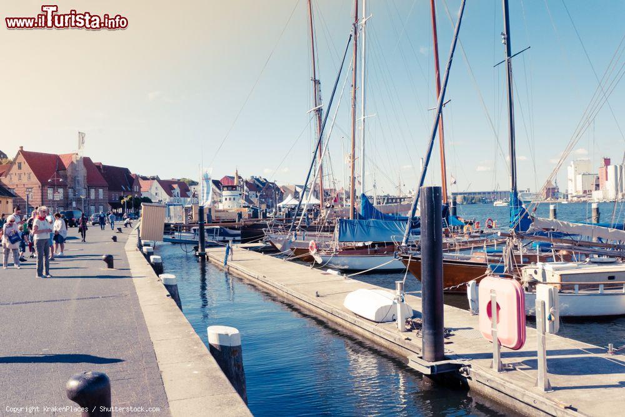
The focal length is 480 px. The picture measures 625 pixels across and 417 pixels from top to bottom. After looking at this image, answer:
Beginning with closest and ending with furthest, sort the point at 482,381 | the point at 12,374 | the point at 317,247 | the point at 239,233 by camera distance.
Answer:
the point at 12,374 < the point at 482,381 < the point at 317,247 < the point at 239,233

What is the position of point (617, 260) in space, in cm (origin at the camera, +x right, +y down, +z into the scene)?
(1094, 186, 1727)

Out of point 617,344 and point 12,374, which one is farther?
point 617,344

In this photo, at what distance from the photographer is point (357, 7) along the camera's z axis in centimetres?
3102

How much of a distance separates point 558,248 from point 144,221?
30.4m

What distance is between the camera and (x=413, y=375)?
10266 millimetres

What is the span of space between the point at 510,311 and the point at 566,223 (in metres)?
12.6

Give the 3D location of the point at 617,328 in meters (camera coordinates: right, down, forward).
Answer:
(9.23, 3.64, 14.61)

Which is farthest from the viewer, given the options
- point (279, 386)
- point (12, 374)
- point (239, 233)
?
point (239, 233)

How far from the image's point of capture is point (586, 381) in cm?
780

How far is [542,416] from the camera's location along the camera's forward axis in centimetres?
733

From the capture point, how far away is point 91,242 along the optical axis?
32.7 metres

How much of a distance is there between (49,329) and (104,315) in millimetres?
1277

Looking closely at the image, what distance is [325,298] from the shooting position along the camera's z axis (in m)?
15.4

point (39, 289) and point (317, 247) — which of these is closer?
point (39, 289)

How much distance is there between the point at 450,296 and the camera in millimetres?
19875

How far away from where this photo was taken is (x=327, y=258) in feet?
88.1

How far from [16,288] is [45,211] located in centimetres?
280

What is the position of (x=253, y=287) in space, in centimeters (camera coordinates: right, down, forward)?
(-257, 346, 2098)

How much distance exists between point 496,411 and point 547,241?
355 inches

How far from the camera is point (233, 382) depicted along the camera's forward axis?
7.80m

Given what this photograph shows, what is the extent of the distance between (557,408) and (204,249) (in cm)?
2823
